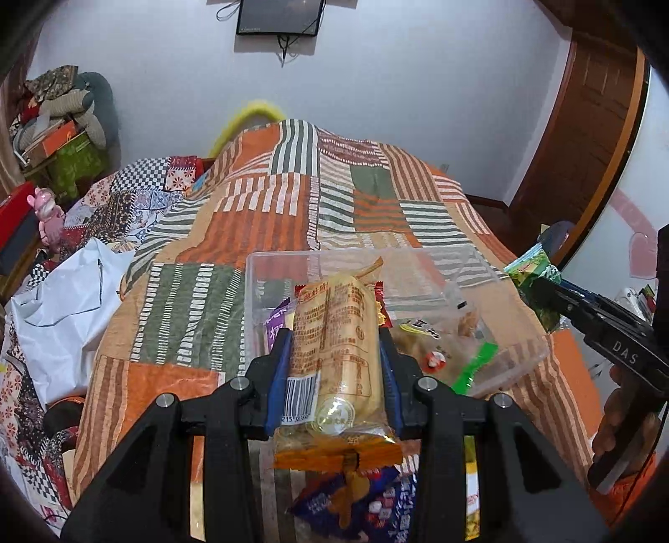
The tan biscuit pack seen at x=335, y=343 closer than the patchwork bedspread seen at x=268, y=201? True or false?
true
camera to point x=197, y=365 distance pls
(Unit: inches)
It's 7.9 in away.
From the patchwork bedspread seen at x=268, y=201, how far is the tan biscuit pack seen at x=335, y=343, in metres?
Best guess: 0.393 m.
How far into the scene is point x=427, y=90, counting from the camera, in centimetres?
It's 118.6 cm away.
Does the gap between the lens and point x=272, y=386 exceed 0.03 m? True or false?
true
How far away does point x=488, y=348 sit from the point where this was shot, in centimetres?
I'd say 16.8 cm.
